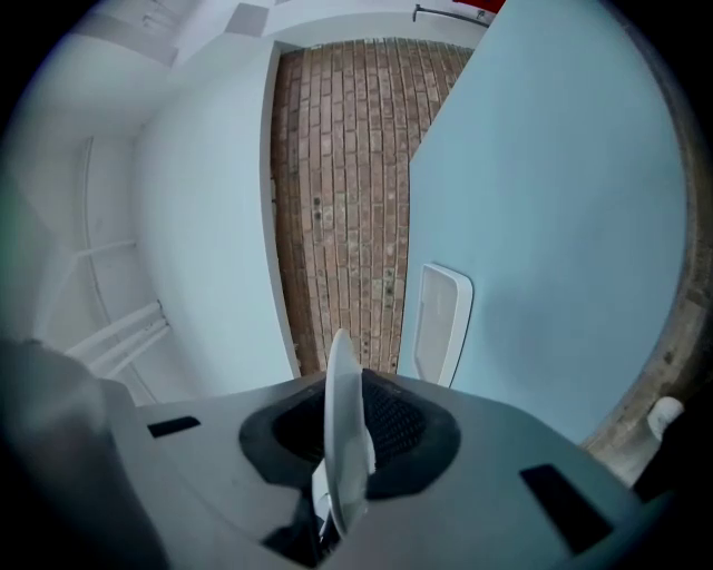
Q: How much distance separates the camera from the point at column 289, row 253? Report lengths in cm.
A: 86.8 cm
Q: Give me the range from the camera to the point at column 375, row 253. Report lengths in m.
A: 0.817 m
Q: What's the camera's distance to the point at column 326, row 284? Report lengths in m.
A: 0.901 m
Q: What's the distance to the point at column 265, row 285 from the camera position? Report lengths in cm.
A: 79.5 cm
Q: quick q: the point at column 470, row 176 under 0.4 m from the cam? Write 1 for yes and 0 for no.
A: 1
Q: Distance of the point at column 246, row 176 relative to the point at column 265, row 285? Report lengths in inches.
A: 21.4 in
